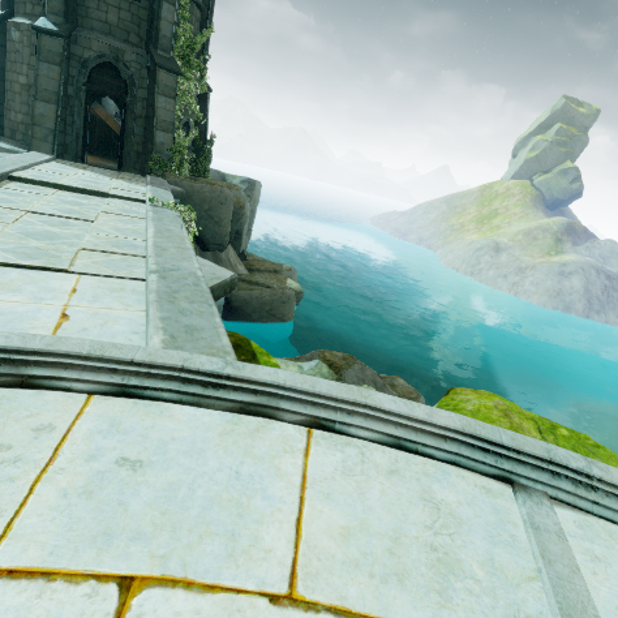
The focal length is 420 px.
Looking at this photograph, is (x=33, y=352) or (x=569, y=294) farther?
(x=569, y=294)

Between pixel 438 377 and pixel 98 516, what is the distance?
3213 cm

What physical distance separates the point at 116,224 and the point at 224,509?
687 centimetres

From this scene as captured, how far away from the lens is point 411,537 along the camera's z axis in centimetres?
225

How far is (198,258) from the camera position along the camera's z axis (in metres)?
6.19

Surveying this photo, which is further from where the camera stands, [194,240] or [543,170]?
[543,170]

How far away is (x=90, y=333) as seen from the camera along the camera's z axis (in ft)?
12.6

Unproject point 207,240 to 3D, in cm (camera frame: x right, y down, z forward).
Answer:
(-393, -269, 1655)

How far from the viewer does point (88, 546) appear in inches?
73.2

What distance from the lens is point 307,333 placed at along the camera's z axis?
3235 cm

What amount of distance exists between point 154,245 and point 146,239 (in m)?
0.57

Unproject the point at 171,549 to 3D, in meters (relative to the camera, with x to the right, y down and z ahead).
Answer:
(-0.61, 1.08, 1.92)

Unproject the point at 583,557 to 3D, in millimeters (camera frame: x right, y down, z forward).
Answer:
(1598, 1443, 2367)

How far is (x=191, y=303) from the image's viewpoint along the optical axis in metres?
4.41

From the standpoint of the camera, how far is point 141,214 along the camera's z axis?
30.2ft

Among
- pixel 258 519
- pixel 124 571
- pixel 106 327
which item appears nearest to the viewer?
pixel 124 571

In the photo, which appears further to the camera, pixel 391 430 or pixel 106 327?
pixel 106 327

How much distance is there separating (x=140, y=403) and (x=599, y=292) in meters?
44.0

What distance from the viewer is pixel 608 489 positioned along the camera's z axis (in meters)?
2.82

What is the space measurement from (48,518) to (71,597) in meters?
0.43

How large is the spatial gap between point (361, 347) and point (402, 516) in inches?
1380

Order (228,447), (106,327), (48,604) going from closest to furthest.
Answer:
(48,604), (228,447), (106,327)

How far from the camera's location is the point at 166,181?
14719 millimetres
